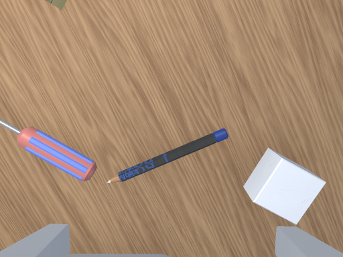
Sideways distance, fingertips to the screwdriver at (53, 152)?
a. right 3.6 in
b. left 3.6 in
b. left 3.6 in
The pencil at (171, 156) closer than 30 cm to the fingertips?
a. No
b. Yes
b. Yes
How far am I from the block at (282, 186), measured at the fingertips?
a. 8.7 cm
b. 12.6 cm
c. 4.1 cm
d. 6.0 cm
b. 12.6 cm
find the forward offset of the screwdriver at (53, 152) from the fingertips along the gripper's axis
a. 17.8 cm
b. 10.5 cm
b. 10.5 cm
